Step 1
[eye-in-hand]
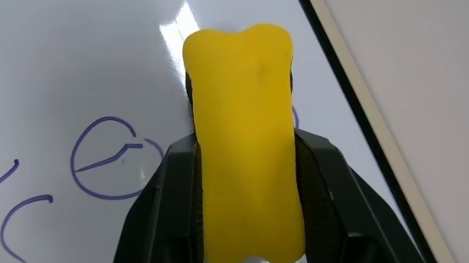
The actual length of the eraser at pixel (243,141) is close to 6.2 cm.
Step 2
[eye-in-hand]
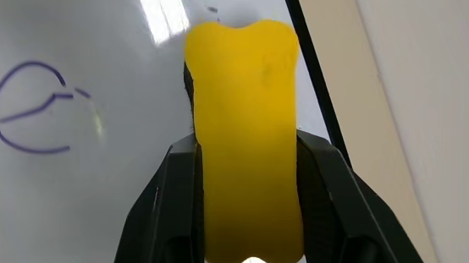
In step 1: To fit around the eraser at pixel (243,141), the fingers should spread 2.5 cm.
